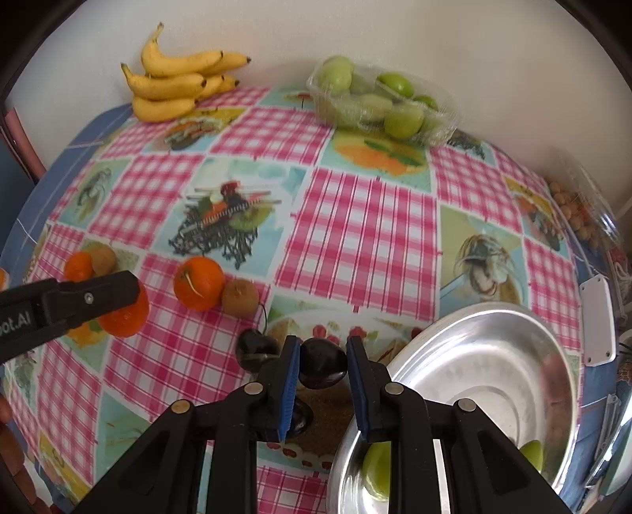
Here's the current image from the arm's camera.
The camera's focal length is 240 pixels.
The dark plum at [322, 363] vs the kiwi at [240, 297]: is the first one farther from the camera?
[A] Yes
[B] No
Answer: [B]
The spot at pixel [205, 210] vs the steel bowl at [482, 379]: is the first one farther from the camera?
[A] Yes
[B] No
Answer: [A]
The spot at pixel [255, 102] vs the spot at pixel [489, 411]: is the first one farther from the camera?
[A] No
[B] Yes
Answer: [B]
The spot at pixel [224, 260] vs the spot at pixel [190, 381]: is the first one farther from the camera?
[A] Yes
[B] No
Answer: [A]
The spot at pixel [303, 239]: less than 400 millimetres from camera?
[A] Yes
[B] No
Answer: [A]
Work out how far the spot at pixel [491, 364] is from the camera's viewpoint.
[A] 316 millimetres
[B] 219 millimetres
[C] 152 millimetres
Answer: [C]
